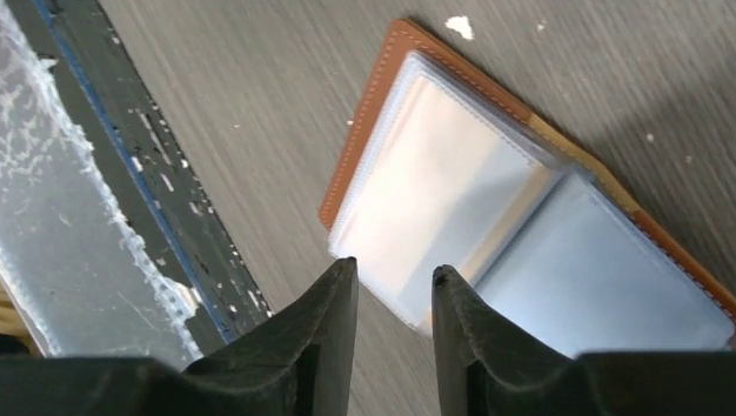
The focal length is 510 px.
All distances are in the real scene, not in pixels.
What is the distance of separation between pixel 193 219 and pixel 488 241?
8.34 inches

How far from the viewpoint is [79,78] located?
346 millimetres

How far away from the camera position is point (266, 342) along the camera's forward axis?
0.088 meters

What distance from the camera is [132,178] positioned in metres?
0.345

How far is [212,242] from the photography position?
0.317 metres

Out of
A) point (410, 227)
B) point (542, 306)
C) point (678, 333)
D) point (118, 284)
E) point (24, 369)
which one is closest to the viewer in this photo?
point (24, 369)

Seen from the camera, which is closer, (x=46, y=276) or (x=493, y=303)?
(x=493, y=303)

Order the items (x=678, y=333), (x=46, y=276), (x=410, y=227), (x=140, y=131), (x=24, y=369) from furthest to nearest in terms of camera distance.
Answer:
1. (x=46, y=276)
2. (x=140, y=131)
3. (x=410, y=227)
4. (x=678, y=333)
5. (x=24, y=369)

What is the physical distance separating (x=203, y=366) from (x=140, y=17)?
0.850ft

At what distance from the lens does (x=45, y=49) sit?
1.190 ft

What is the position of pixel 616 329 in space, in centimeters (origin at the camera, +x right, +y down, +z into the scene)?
(6.9, 3.4, 13.6)

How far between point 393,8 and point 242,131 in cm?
11.2

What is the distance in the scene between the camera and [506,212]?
6.31 inches

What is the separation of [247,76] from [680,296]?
0.198 m

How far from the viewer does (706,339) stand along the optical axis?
0.119 meters

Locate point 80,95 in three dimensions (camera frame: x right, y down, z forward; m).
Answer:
(-0.192, -0.075, 0.353)

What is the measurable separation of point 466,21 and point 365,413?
0.686ft

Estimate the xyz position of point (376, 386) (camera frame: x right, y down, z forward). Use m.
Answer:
(0.005, 0.092, 0.261)

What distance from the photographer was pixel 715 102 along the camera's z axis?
125 millimetres

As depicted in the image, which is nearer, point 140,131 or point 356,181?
point 356,181

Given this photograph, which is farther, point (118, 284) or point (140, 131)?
point (118, 284)

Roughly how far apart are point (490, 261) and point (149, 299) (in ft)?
1.036

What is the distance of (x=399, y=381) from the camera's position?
0.248m
